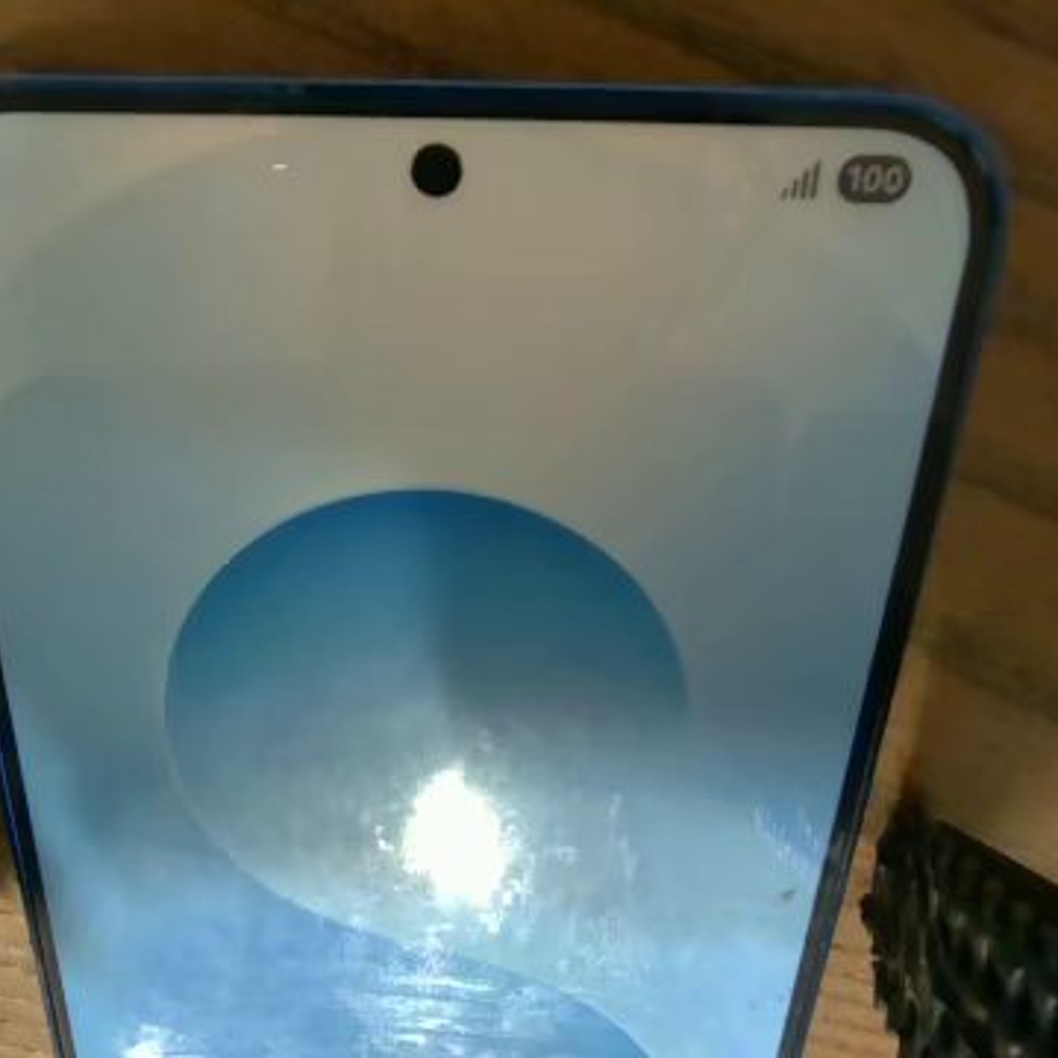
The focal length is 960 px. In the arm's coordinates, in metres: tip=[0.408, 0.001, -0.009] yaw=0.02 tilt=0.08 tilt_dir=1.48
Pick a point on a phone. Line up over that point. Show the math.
Phone: pixel (418, 589)
Going straight down, the gripper lands at: (414, 868)
Error right in the image ≈ 0.001 m
Error up in the image ≈ 0.035 m
Image right, in the arm's axes = (cos(yaw), sin(yaw)) = (cos(0.02), sin(0.02)) = (1.000, 0.020)
Image up, in the arm's axes = (-sin(yaw), cos(yaw)) = (-0.020, 1.000)
Move = error right · image right + error up · image up = 0.001 · (1.000, 0.020) + 0.035 · (-0.020, 1.000) = (0.000, 0.035) m
New position = tip + move = (0.408, 0.001) + (0.000, 0.035) = (0.408, 0.036) m
Distance to move = √(0.000² + 0.035²) = 0.035 m
Lined up before moving (within 0.02 m)? 0.035 ≥ 0.02, so no
